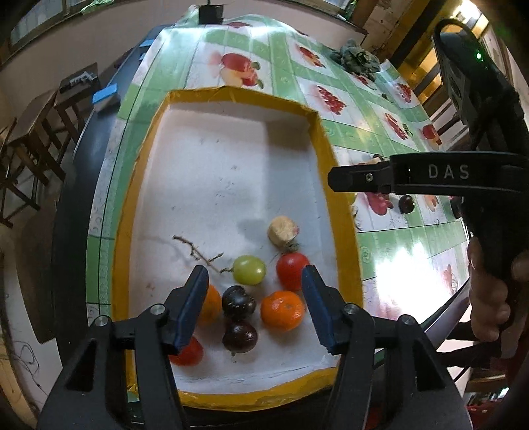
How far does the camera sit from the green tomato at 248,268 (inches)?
It's 6.3 inches away.

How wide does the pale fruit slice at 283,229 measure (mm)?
The pale fruit slice at 283,229: about 28 millimetres.

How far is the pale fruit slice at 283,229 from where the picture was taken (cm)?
Maybe 18.3 centimetres.

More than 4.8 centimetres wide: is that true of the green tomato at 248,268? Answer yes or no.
no

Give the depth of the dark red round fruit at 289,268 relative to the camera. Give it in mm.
Approximately 165 millimetres.

